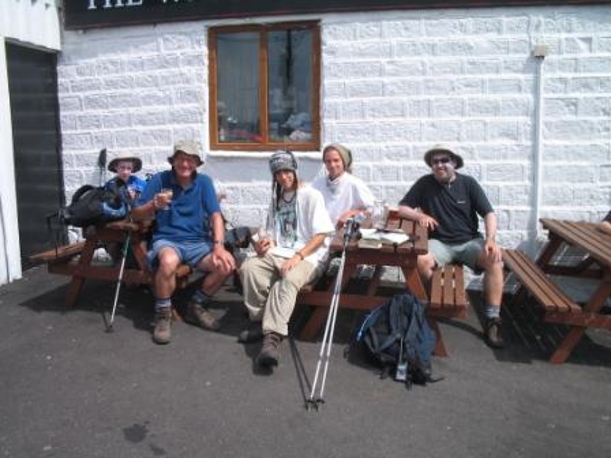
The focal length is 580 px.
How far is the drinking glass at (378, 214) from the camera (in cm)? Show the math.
Edge pixels: (382, 201), (376, 228)
Real size ≈ 24.1 cm
Size in pixels = √((382 - 376)² + (228 - 201)²) = 28 px
Depth = focal length × real size / size in pixels = 580 × 24.1 / 28 = 499.2 cm
